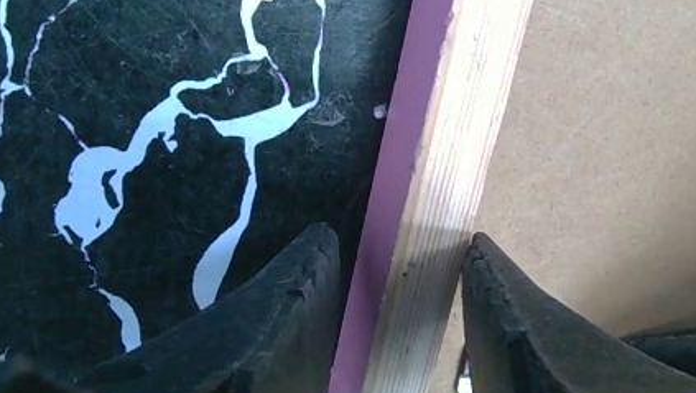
point column 632, row 180 depth from viewpoint:
6.3 inches
Euclidean point column 469, row 288–point column 41, row 160:
3.2 inches
measured depth of point column 655, row 125:
6.1 inches
deeper of point column 344, row 352 and point column 469, row 288:
point column 344, row 352
extra depth of point column 655, row 184 over point column 41, row 160:
1.1 inches
